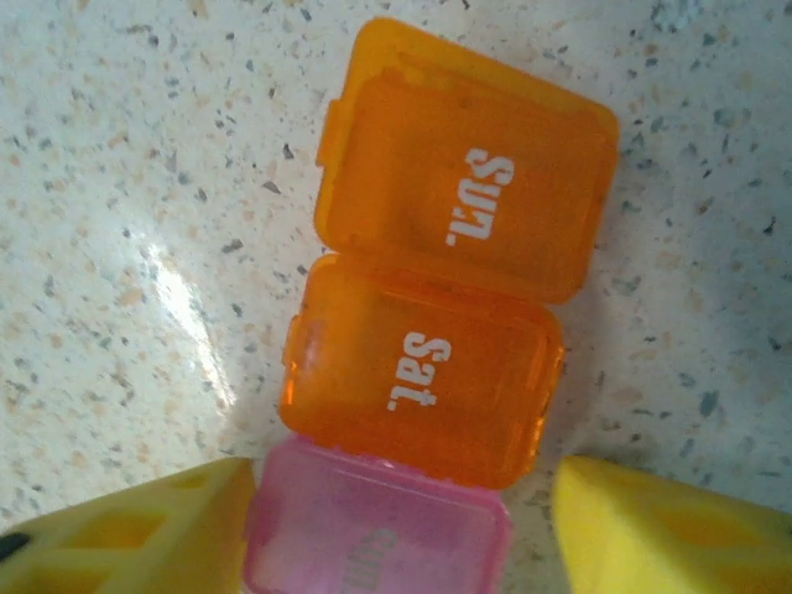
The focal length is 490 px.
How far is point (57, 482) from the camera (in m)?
0.103
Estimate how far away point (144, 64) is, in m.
0.097
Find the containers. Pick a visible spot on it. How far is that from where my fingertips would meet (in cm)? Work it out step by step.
Where the fingertips would meet: at (405, 481), depth ≈ 9.3 cm
Containers: at (433, 322), depth ≈ 7.0 cm
Forward = object depth - fingertip depth = 7.0 - 9.3 = -2.3 cm
Right of the fingertips ≈ 0.4 cm
Down from the fingertips ≈ -3.2 cm
Straight-line distance = sqrt(forward^2 + right^2 + down^2) = sqrt((-2.3)^2 + 0.4^2 + (-3.2)^2) = 4.0 cm
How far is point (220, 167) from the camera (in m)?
0.096
